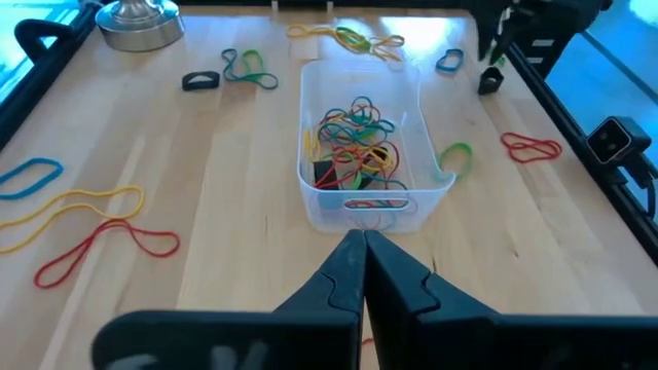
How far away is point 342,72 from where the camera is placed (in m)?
0.517

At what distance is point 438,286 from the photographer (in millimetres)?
68

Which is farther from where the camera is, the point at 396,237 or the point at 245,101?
the point at 245,101

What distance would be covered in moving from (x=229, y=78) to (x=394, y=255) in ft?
1.582

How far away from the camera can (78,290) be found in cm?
29.3

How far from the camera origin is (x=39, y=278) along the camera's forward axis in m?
0.299

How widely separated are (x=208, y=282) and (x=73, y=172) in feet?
0.729

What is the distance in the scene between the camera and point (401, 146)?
424mm

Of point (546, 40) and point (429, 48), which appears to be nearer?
point (429, 48)

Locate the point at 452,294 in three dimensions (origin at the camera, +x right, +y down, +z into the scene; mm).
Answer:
(24, 21, 65)

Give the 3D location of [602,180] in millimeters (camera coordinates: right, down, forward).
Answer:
(329, -10, 399)

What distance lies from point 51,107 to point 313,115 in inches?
13.78

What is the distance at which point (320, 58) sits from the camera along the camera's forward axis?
1.788 ft

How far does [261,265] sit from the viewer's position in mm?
315

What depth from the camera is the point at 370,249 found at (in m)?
0.090

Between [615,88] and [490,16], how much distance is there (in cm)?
227.9

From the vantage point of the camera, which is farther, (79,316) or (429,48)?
(429,48)

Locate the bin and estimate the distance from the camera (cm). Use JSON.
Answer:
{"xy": [362, 200], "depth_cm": 31.0}
